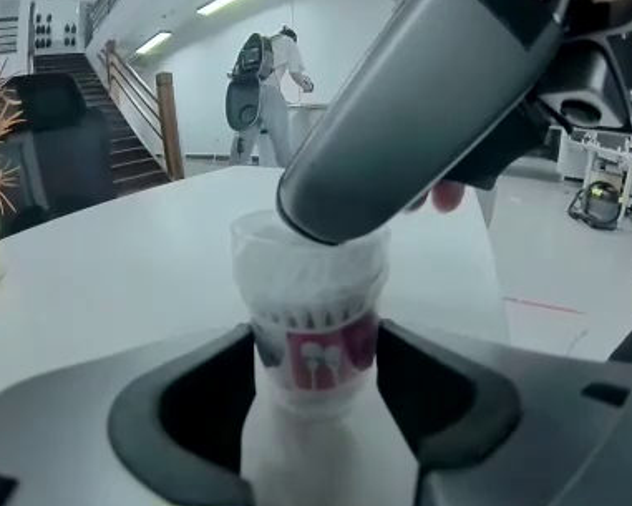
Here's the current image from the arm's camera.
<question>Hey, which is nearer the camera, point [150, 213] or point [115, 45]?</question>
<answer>Point [150, 213] is in front.</answer>
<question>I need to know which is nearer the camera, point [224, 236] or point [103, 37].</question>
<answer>Looks like point [224, 236].</answer>
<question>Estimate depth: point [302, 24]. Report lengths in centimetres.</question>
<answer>It's roughly 213 cm from the lens.</answer>
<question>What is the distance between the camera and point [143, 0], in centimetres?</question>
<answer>Its depth is about 184 cm.</answer>
